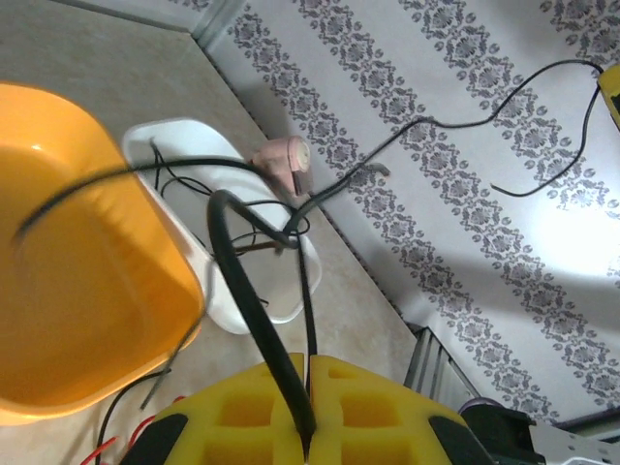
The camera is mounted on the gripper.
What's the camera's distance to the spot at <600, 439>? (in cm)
61.4 centimeters
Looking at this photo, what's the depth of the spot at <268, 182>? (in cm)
58.5 centimeters
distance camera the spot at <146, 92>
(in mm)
517 millimeters
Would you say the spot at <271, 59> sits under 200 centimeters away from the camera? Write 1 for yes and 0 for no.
1
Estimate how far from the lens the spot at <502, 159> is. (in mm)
615 millimeters
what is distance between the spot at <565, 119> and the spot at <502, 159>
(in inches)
3.9 inches
